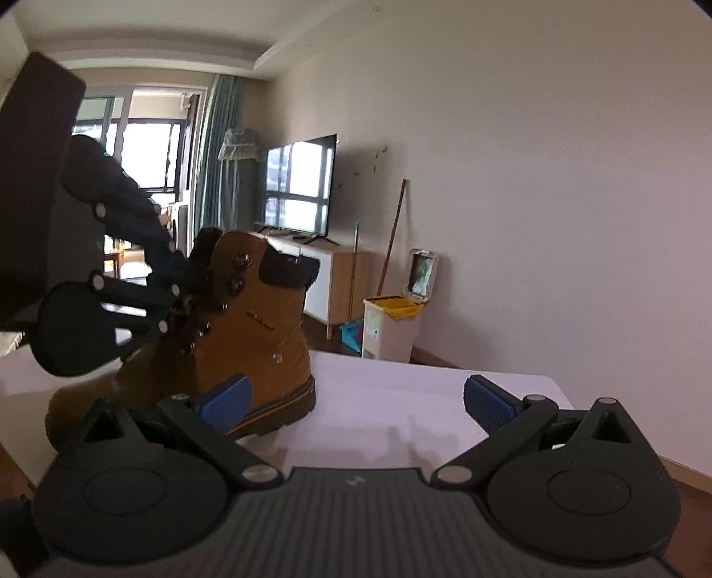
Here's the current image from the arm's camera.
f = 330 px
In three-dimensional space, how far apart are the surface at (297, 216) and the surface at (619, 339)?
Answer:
2.39 meters
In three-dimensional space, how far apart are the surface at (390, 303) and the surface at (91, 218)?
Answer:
1.78 meters
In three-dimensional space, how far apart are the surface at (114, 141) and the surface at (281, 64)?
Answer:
2.11 meters
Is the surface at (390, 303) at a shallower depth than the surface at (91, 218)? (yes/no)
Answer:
no
